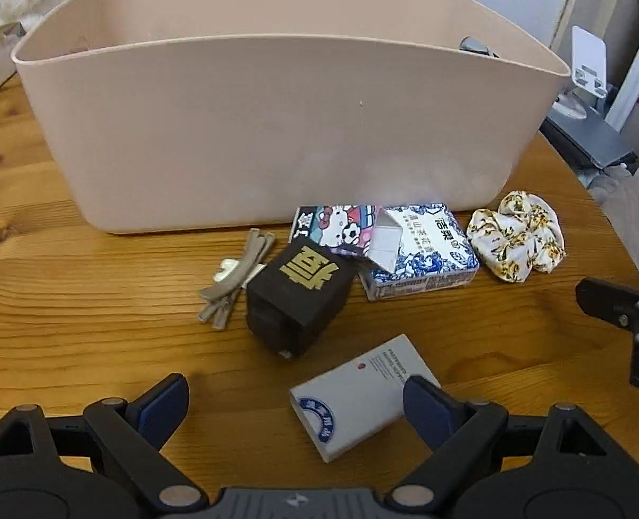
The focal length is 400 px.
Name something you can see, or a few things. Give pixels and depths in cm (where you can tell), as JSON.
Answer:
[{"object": "floral scrunchie", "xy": [518, 239], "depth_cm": 22.3}, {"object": "tan hair clip", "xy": [236, 277]}, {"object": "gold character", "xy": [308, 268], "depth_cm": 17.6}, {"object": "blue-and-white tissue box", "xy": [419, 253], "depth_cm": 20.4}, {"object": "white card box", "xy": [358, 399], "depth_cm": 15.8}, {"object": "beige plastic bin", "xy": [286, 115], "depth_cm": 15.9}]

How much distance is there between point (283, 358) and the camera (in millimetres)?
182

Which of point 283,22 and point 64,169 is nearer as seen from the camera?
point 64,169

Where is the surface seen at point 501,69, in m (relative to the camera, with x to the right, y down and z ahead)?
(0.085, -0.089, 0.156)

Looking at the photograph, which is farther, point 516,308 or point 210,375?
point 516,308

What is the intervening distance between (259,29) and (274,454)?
1.047 ft

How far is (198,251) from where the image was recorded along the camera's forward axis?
21.4 centimetres

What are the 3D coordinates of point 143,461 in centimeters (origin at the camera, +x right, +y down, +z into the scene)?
(-3.5, 4.0, 6.6)

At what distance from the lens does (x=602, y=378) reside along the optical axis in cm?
19.4

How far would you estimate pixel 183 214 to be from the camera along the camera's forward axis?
200mm

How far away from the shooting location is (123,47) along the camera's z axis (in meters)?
0.12

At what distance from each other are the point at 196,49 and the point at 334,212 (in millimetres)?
98

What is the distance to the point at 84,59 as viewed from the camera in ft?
0.38

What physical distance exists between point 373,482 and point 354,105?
6.33 inches

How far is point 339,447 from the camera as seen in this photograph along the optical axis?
0.474ft

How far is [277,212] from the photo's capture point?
21.2cm

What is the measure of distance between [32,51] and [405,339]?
0.23 meters
